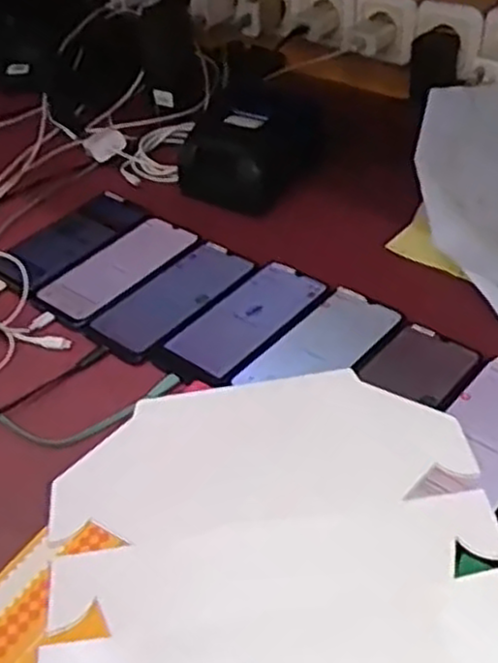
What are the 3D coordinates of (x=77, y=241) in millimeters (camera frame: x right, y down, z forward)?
(-177, -93, 795)

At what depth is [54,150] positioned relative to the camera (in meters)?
0.975

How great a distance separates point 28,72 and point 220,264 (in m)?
0.541

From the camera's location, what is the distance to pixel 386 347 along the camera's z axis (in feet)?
2.105

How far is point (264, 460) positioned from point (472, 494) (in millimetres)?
135

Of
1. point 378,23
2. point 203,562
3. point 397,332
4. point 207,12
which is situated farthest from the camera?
point 207,12

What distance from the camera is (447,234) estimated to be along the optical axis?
705 millimetres

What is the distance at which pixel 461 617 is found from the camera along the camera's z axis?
1.441ft

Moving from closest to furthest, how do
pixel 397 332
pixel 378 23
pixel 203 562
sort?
pixel 203 562 < pixel 397 332 < pixel 378 23

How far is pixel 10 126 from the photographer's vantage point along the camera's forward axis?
105.6 centimetres

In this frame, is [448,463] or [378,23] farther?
[378,23]

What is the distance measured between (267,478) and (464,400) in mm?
178

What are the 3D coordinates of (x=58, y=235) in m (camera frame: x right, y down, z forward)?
(-0.199, -0.100, 0.802)

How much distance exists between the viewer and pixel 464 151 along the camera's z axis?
742 millimetres

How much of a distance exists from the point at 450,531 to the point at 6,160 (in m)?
0.758

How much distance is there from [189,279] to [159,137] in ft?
0.959

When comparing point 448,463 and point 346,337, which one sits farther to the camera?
point 346,337

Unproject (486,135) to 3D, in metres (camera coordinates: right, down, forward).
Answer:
(0.232, -0.192, 0.750)

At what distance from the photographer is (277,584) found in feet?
1.541

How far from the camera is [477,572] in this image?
1.490 feet

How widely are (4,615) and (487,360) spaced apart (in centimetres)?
39.9

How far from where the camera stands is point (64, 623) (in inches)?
17.92

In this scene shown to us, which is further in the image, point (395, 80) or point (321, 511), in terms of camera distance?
point (395, 80)
